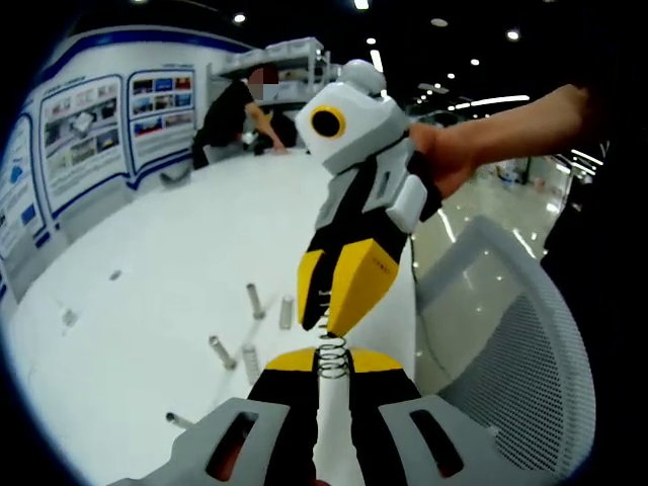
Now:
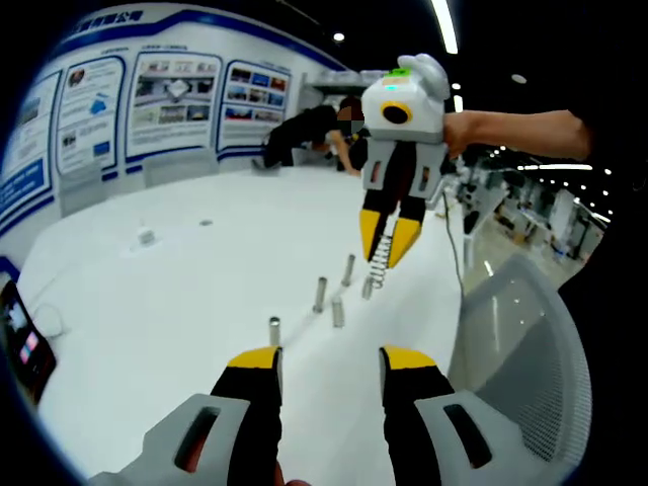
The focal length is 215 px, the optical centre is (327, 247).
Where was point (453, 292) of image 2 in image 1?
[402, 279]
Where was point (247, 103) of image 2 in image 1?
[154, 113]
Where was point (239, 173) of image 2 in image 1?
[152, 195]
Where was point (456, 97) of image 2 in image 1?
[373, 53]
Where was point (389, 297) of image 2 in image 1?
hidden
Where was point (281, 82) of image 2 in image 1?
[186, 80]
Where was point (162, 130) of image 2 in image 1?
[77, 170]
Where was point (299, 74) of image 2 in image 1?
[203, 67]
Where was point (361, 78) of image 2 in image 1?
[267, 53]
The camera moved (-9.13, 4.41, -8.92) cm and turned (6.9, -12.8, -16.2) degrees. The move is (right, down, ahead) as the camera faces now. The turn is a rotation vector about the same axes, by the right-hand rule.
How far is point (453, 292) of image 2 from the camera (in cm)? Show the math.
Match in image 1: (402, 279)
Lens distortion: too large to triangulate
Depth ~ 39.6 cm
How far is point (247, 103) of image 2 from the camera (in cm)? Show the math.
Match in image 1: (154, 113)
Lens distortion: too large to triangulate
Depth ~ 191.4 cm
